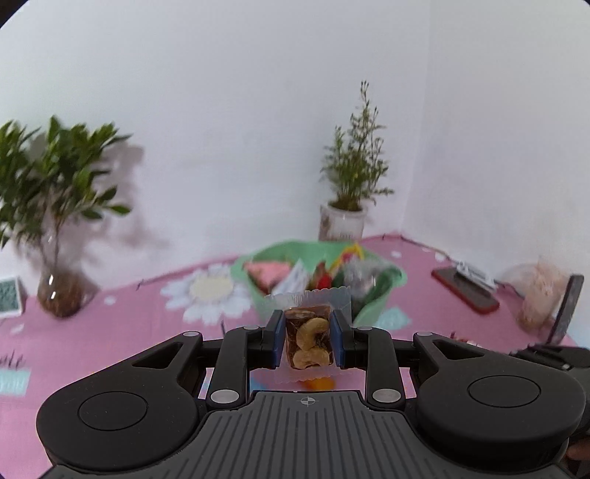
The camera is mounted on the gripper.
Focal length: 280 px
Prompt: Guess how far the spot at (356, 363) is from the lens. (Unit: inches)
Response: 3.9 in

Prompt: Guess how far the spot at (494, 238) is from the lens. (Unit: inches)
Response: 21.1 in

Prompt: Guess how far the spot at (134, 178) is from the lens. (Unit: inches)
Response: 15.3 in

Prompt: Guess how far the spot at (137, 174) is from the lens. (Unit: inches)
Response: 15.3 in

